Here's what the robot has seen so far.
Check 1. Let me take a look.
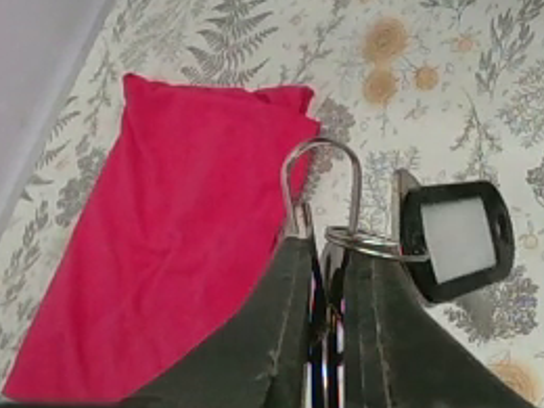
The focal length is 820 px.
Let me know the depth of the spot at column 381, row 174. Approx. 23.6 in
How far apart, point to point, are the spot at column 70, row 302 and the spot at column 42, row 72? Approx. 10.5 in
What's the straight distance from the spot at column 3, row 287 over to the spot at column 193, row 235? Approx. 9.2 in
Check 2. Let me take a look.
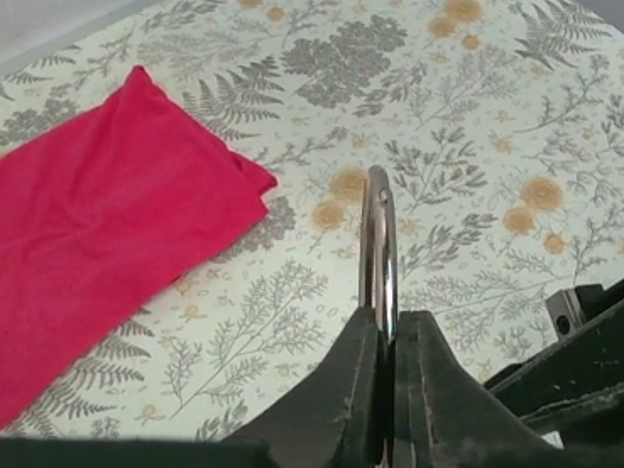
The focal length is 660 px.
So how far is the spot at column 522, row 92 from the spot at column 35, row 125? Approx. 19.4 in
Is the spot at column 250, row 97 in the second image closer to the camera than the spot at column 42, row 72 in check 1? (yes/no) Yes
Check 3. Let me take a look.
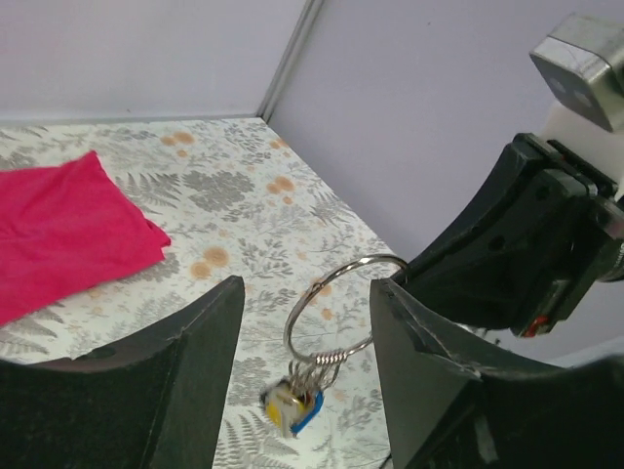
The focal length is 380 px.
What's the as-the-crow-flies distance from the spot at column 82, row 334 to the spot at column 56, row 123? Approx. 15.6 in
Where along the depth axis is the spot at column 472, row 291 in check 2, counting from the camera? Approx. 22.1 in
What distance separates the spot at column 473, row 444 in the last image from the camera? Approx. 2.4 in
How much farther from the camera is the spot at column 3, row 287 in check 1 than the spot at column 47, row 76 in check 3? 7.9 in
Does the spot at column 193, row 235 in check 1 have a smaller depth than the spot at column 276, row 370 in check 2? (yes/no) No
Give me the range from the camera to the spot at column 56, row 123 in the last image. Approx. 24.4 in
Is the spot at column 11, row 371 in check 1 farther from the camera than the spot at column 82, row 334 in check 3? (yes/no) Yes
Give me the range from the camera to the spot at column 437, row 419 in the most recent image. Approx. 2.9 in
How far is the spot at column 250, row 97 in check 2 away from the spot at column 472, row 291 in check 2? Approx. 12.0 in
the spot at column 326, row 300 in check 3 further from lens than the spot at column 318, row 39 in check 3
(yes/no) No
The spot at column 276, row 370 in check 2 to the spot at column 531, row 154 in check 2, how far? Approx. 12.8 in
